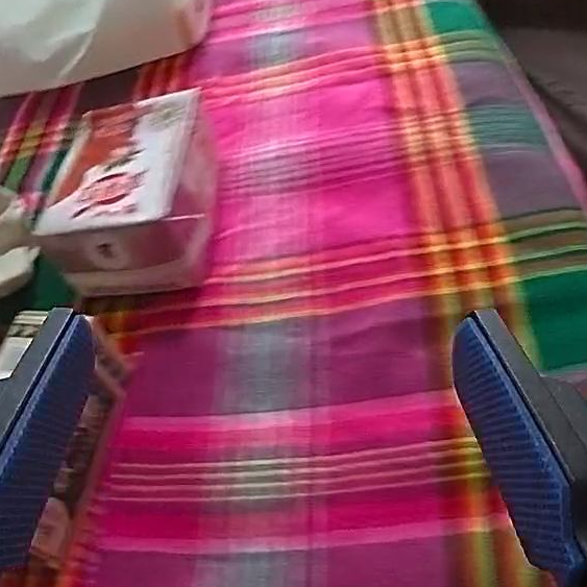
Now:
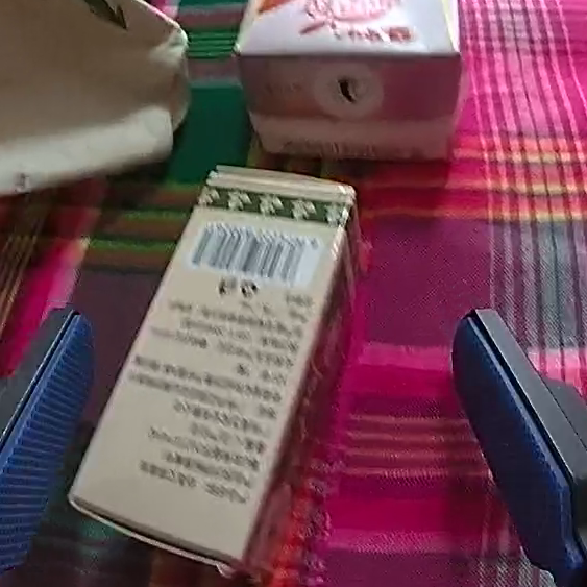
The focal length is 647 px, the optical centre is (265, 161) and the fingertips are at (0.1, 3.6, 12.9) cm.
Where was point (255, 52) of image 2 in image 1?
[45, 233]
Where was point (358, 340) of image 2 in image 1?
[124, 416]
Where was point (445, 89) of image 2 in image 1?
[173, 240]
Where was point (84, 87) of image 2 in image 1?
out of view
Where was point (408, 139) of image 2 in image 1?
[162, 277]
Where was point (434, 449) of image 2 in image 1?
[170, 484]
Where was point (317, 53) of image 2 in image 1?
[80, 230]
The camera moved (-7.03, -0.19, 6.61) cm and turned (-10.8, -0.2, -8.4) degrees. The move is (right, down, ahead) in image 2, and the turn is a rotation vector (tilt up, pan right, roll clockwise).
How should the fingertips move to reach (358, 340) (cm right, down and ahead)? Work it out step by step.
Match in image 1: (124, 416)
Lens distortion: too large to triangulate
Depth ≈ 13.1 cm
Right of the camera ≈ 2.0 cm
Down from the camera ≈ 3.8 cm
From the fingertips = (right, down, depth) - fingertips = (2.0, 3.8, 13.1) - (0.1, 3.6, 12.9) = (1.9, 0.2, 0.2) cm
Between the fingers? yes
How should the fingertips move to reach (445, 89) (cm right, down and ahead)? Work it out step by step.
Match in image 1: (173, 240)
Lens distortion: small
With the camera's turn undone = (173, 240) rotated by (10.8, 0.2, 8.4) degrees = (174, 104)
Shift in x = 174 - 445 = -271 px
Pixels from centre = 174 - 265 = -91 px
Depth = (focal length · move right - pixels from centre · move ahead) / shift = (647 · (-7.03) - (-91) · 6.61) / (-271) = (-4548.41 - (-601.51)) / (-271) = -3946.9 / (-271) = 14.6 cm
Right of the camera ≈ 4.2 cm
Down from the camera ≈ -1.7 cm
From the fingertips = (right, down, depth) - fingertips = (4.2, -1.7, 14.6) - (0.1, 3.6, 12.9) = (4.1, -5.3, 1.7) cm
Between the fingers? no
